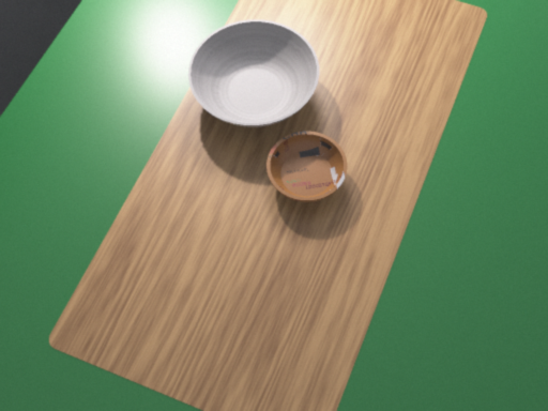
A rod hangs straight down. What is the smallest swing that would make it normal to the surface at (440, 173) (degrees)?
0°

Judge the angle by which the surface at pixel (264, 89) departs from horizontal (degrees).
0°

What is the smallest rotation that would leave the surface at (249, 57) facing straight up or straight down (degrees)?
35°

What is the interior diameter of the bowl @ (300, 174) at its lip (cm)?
8.3cm

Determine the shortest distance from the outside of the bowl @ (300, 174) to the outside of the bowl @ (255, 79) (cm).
1.8cm

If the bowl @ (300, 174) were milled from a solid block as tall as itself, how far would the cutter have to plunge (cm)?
1.9cm

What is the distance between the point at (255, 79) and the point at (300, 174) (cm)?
14.7cm

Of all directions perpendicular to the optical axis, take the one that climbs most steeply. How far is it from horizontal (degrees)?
28°

